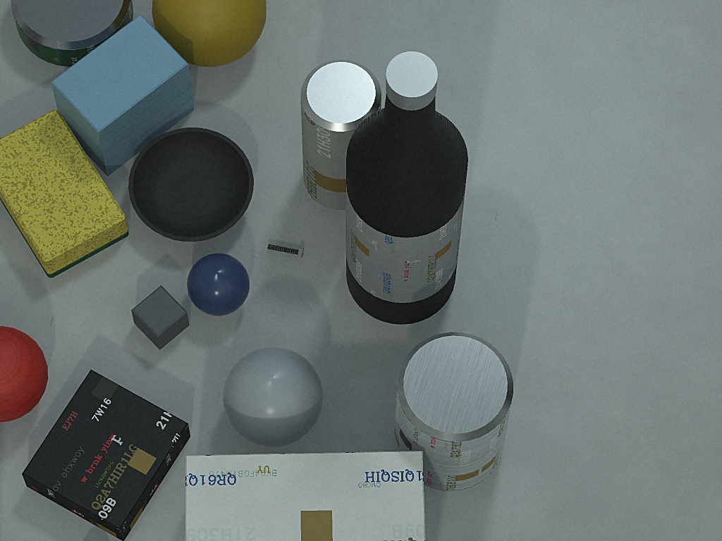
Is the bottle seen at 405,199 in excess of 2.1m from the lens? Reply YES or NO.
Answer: NO
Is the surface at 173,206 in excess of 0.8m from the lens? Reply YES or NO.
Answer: YES
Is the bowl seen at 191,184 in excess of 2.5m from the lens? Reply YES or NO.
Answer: NO
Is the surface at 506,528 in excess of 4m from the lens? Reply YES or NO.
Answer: NO
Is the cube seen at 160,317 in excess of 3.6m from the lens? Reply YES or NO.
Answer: NO
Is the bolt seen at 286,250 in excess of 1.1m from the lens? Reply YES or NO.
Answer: YES
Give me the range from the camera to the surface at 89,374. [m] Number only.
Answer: 1.65
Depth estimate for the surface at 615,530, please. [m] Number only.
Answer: 1.64
